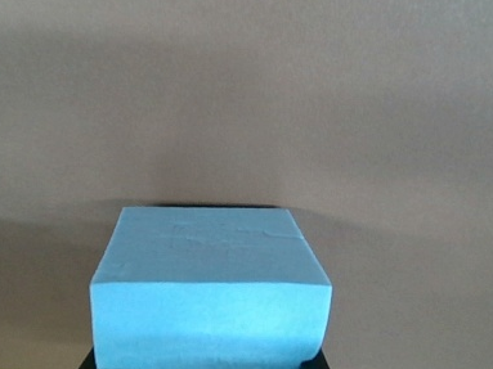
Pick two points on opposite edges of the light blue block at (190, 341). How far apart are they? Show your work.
Real size ~ 5.6 cm
Edge pixels: (94, 341), (321, 341)
Size in pixels = 321 - 94 = 227 px
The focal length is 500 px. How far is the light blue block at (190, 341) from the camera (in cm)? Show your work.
Depth = focal length * real size / size in pixels = 500 * 5.6 / 227 = 12.3 cm
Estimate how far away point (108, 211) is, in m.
0.188
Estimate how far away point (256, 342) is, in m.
0.124
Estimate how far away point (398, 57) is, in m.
0.170
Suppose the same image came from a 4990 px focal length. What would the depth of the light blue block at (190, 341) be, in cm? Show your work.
Depth = focal length * real size / size in pixels = 4990 * 5.6 / 227 = 123.1 cm
